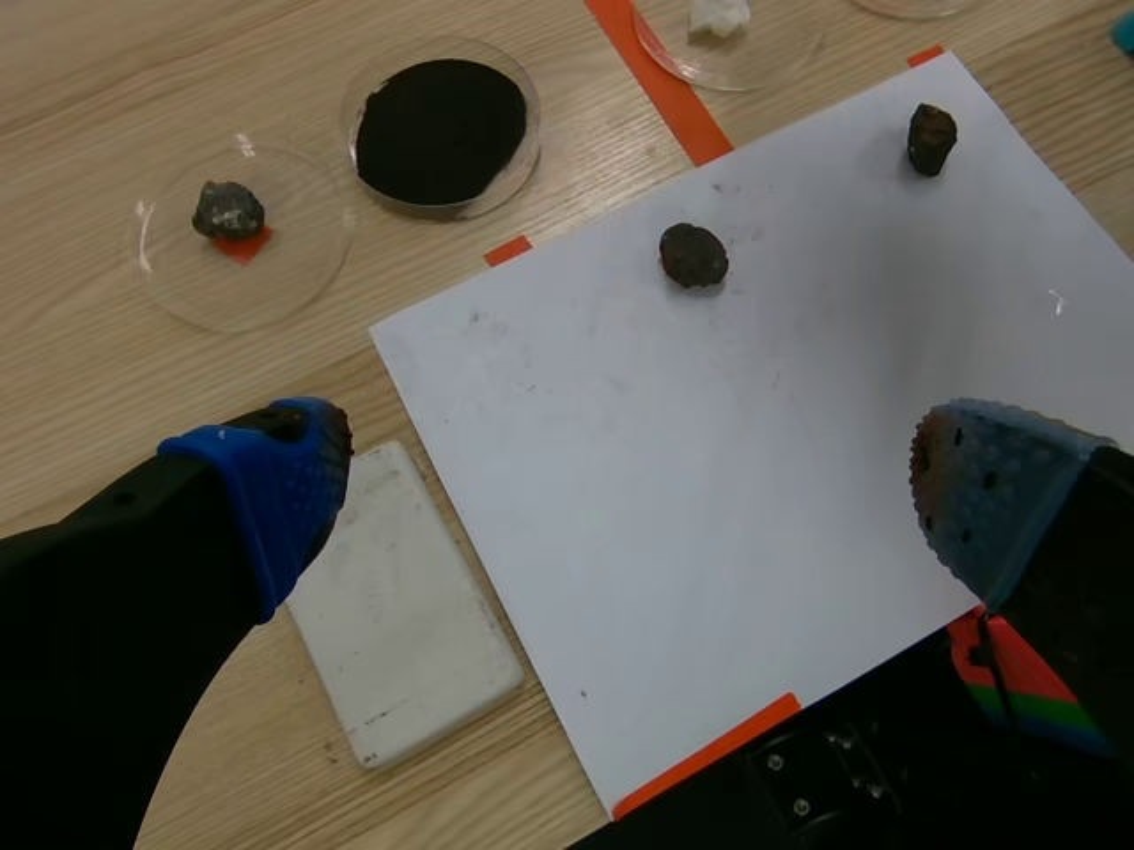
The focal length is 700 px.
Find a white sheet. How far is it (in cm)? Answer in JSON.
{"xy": [709, 461], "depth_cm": 26.9}
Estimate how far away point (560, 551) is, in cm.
26.0
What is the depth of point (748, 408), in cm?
27.5
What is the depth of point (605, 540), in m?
0.261
